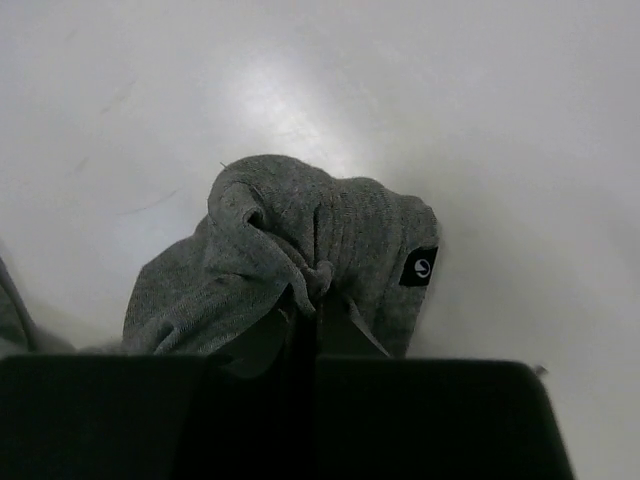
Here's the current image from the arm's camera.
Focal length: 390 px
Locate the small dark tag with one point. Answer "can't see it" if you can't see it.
(419, 267)
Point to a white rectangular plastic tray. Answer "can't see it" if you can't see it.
can't see it
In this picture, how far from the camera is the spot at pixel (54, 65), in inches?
7.4
